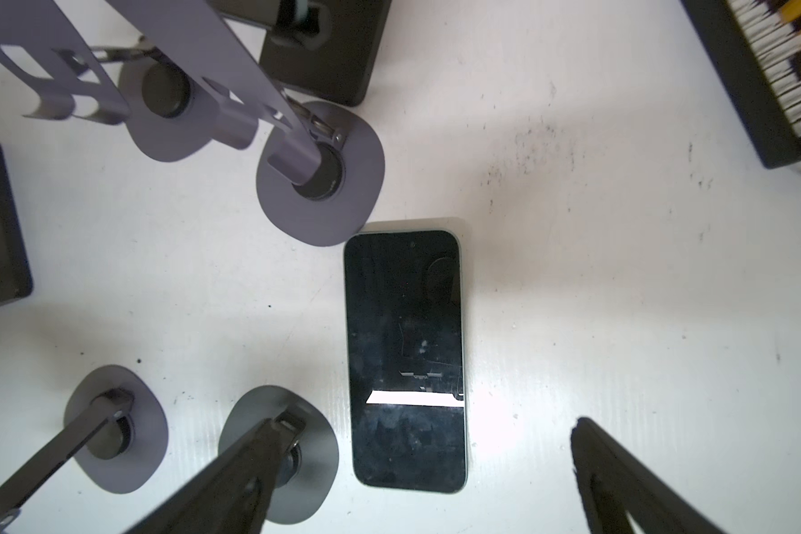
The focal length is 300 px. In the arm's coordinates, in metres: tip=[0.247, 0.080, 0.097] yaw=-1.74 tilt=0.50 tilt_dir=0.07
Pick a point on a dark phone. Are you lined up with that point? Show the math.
Dark phone: pixel (406, 360)
Where the gripper would land: (441, 354)
Offset right in the picture ≈ -0.022 m
Offset up in the picture ≈ -0.005 m
Picture right, in the arm's axes = (cos(yaw), sin(yaw)) = (cos(-1.74), sin(-1.74)) = (-0.168, -0.986)
Picture up, in the arm's axes = (-sin(yaw), cos(yaw)) = (0.986, -0.168)
Move = offset right × picture right + offset up × picture up = -0.022 × (-0.168, -0.986) + (-0.005) × (0.986, -0.168) = (-0.001, 0.023) m
Target = tip + move = (0.247, 0.080) + (-0.001, 0.023) = (0.246, 0.103) m
Distance to move = √((-0.001)² + 0.023²) = 0.023 m
Lined up (within 0.02 m)? 0.023 ≥ 0.02, so no
